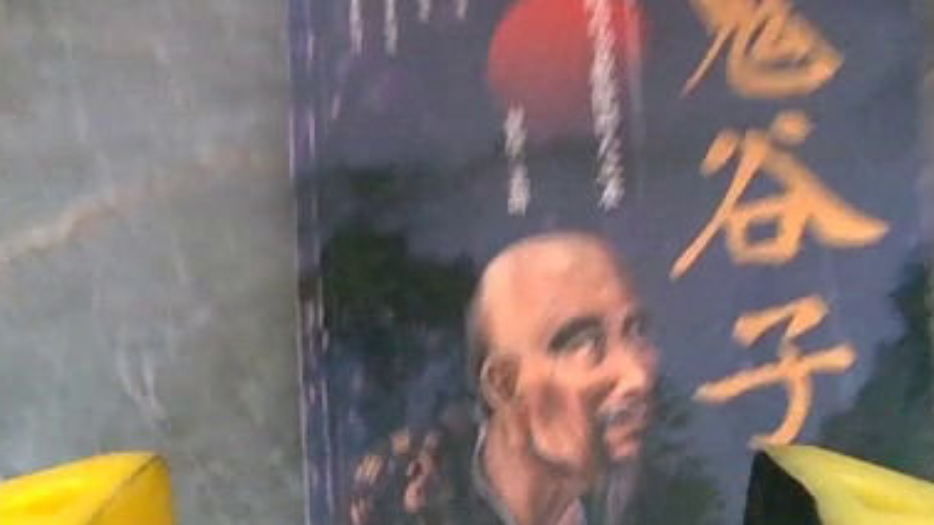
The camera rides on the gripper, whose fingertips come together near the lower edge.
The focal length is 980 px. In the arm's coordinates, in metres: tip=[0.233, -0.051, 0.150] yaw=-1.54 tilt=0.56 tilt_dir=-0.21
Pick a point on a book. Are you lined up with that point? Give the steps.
Book: at (605, 112)
Going straight down, the gripper lands at: (372, 346)
Error right in the image ≈ 0.054 m
Error up in the image ≈ 0.052 m
Image right, in the arm's axes = (cos(yaw), sin(yaw)) = (cos(-1.54), sin(-1.54)) = (0.031, -1.000)
Image up, in the arm's axes = (-sin(yaw), cos(yaw)) = (1.000, 0.031)
Move = error right × image right + error up × image up = 0.054 × (0.031, -1.000) + 0.052 × (1.000, 0.031) = (0.054, -0.052) m
Target = tip + move = (0.233, -0.051) + (0.054, -0.052) = (0.287, -0.103) m
Distance to move = √(0.054² + (-0.052)²) = 0.075 m
Lined up (within 0.02 m)? 0.075 ≥ 0.02, so no
